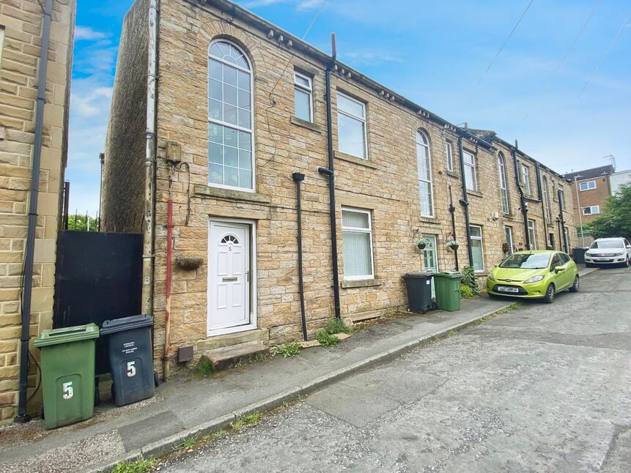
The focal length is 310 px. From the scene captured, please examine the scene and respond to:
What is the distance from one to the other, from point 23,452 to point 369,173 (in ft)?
26.9

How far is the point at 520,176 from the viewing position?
57.2 ft

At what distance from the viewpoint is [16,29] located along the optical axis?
4.32m

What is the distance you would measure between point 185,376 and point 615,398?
5.71 meters

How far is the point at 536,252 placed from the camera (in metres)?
11.4

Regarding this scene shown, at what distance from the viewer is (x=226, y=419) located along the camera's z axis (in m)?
3.58

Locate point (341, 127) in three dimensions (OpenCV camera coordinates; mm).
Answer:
(728, -3021, 8633)

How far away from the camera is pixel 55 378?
363 centimetres

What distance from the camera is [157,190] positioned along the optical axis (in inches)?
201

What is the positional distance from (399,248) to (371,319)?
2391 millimetres

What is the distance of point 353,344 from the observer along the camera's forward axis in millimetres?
6305

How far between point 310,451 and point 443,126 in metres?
12.2

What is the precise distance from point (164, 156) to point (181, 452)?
168 inches

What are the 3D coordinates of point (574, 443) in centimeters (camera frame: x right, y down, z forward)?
(238, 190, 287)

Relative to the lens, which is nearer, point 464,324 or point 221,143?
point 221,143

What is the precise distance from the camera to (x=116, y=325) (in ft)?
13.9

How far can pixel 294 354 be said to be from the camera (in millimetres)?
5898

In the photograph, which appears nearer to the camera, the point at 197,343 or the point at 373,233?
the point at 197,343

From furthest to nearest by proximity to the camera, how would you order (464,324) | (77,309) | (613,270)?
(613,270)
(464,324)
(77,309)

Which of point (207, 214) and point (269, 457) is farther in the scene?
point (207, 214)

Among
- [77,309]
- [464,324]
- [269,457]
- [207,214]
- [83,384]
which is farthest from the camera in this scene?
[464,324]

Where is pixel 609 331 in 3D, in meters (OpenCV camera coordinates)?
(6.00, 1.94, 6.39)

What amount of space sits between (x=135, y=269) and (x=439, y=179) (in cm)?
1024
